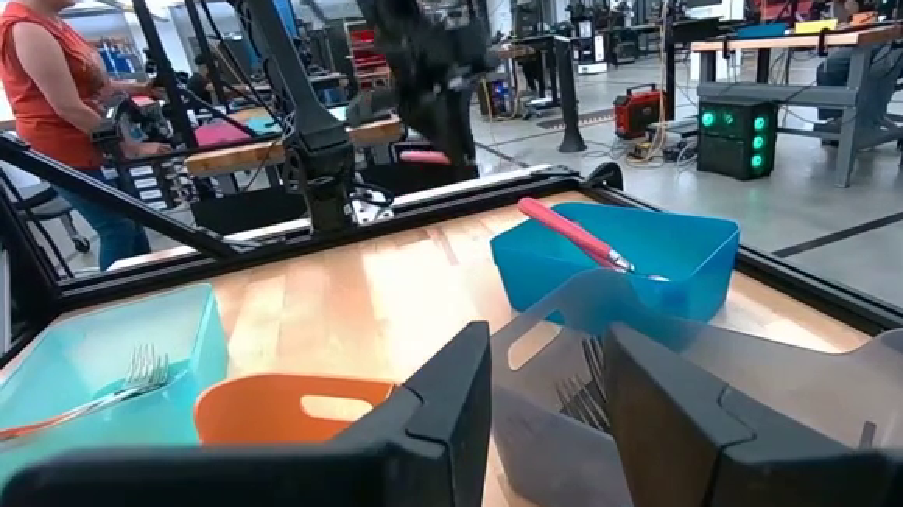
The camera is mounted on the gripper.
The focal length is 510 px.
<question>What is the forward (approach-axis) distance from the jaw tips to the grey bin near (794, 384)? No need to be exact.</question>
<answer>~140 mm.</answer>
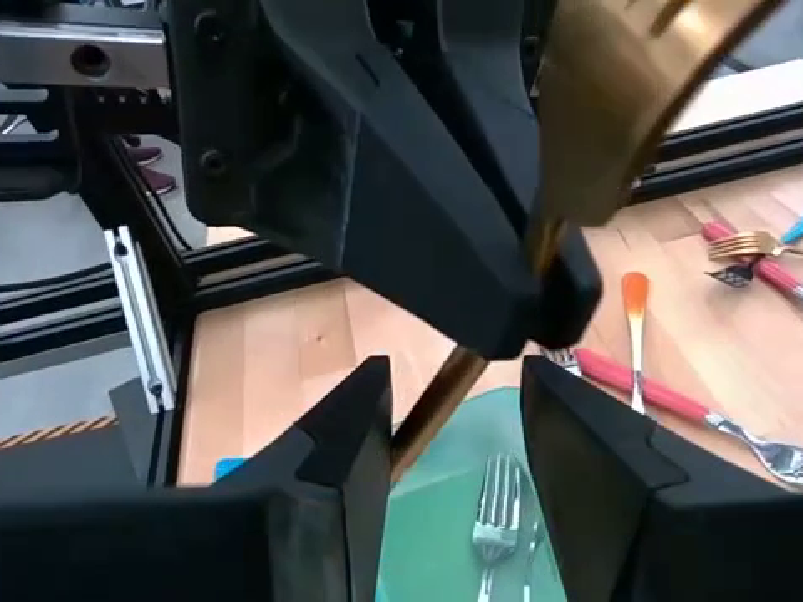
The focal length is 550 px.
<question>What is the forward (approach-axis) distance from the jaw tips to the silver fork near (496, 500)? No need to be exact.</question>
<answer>~176 mm.</answer>
